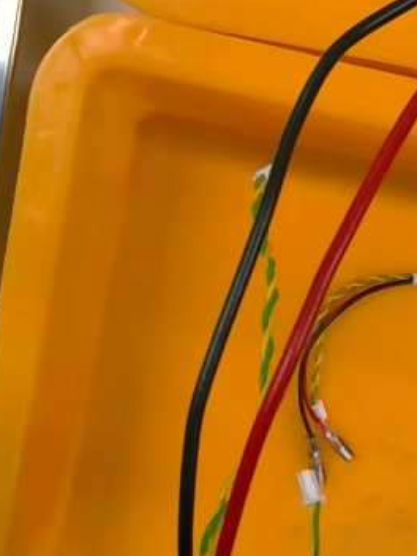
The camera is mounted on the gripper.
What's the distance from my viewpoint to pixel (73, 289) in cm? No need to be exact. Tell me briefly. Pixel (73, 289) lies at roughly 22 cm from the camera.
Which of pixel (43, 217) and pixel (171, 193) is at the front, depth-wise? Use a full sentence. When pixel (43, 217) and pixel (171, 193) are compared by distance to the camera, the closer is pixel (43, 217).
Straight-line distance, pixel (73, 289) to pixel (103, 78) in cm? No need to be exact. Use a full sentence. The actual distance between pixel (73, 289) and pixel (103, 78) is close to 7 cm.
